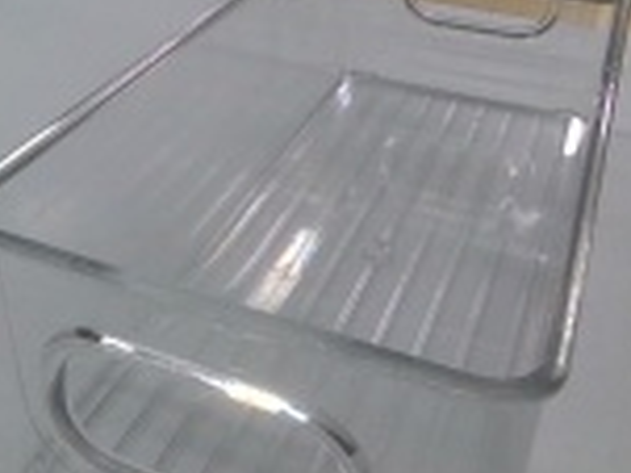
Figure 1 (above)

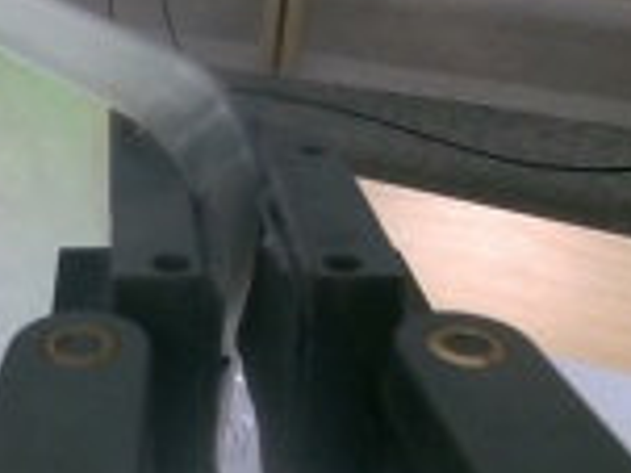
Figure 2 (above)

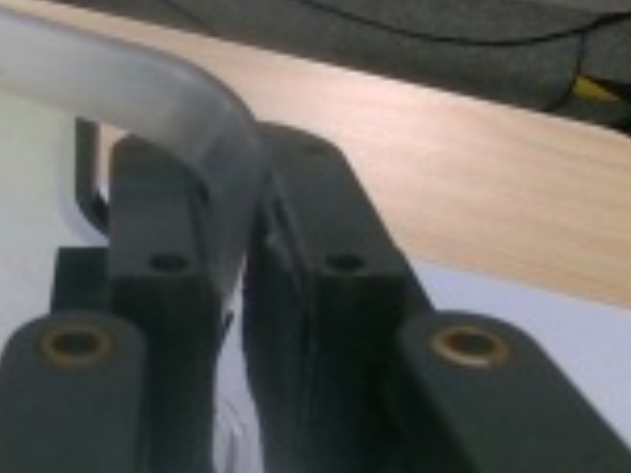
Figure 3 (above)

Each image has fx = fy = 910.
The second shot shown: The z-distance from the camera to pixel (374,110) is 1664 millimetres.
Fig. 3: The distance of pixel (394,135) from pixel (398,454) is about 262 millimetres.
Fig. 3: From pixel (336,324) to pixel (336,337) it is 1 millimetre.
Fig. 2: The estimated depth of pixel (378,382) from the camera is 77 millimetres.
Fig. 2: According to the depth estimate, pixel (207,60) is 1679 millimetres from the camera.
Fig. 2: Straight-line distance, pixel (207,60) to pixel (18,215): 1586 millimetres.
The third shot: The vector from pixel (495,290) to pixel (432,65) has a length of 1247 millimetres.
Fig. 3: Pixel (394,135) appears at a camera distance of 336 millimetres.
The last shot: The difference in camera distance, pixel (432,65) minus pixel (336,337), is 1399 millimetres.
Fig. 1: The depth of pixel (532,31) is 348 millimetres.
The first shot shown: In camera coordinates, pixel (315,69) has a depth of 329 millimetres.
